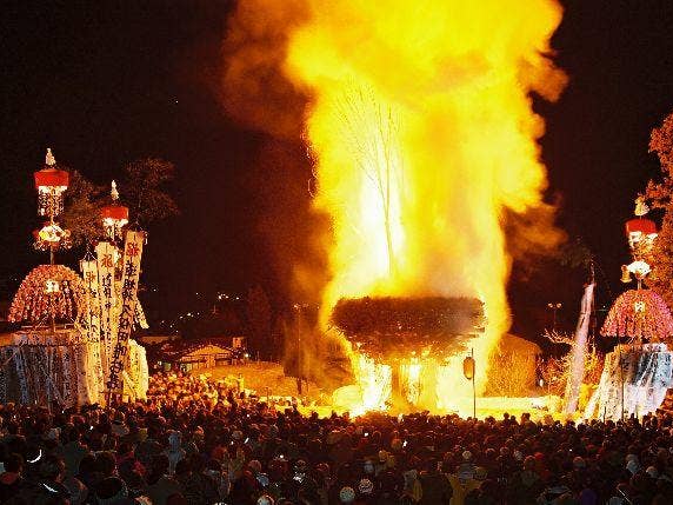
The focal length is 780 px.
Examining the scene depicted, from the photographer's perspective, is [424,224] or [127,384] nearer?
[127,384]

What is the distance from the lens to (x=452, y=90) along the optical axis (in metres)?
24.7

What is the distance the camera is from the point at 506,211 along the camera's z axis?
29.2 m

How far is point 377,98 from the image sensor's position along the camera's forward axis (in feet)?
81.5

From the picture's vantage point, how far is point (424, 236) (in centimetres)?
2404

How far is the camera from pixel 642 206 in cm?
1961

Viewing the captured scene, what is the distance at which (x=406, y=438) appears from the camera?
12.1 metres

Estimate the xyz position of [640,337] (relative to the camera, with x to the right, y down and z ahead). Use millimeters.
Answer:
(7641, 2128, 19566)

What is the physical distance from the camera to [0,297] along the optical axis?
1602 inches

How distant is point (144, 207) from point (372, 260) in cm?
1031

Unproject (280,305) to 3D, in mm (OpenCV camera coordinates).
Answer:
(-3683, 3490, 51381)

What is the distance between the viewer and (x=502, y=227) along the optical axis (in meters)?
28.4

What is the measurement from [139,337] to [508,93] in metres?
20.5

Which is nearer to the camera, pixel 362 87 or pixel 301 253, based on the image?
pixel 362 87

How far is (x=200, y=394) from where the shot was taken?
1941 centimetres

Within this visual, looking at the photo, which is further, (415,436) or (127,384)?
(127,384)

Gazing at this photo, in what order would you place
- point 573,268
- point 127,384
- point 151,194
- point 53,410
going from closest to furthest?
point 53,410, point 127,384, point 151,194, point 573,268

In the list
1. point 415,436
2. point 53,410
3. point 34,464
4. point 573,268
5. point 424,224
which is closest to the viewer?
point 34,464

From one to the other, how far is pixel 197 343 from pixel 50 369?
1653 cm

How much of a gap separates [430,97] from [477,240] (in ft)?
16.2

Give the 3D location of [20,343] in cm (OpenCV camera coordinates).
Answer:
(-696, 200, 1718)

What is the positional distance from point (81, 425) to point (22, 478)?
3778 mm

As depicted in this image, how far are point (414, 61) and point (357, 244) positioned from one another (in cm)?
637
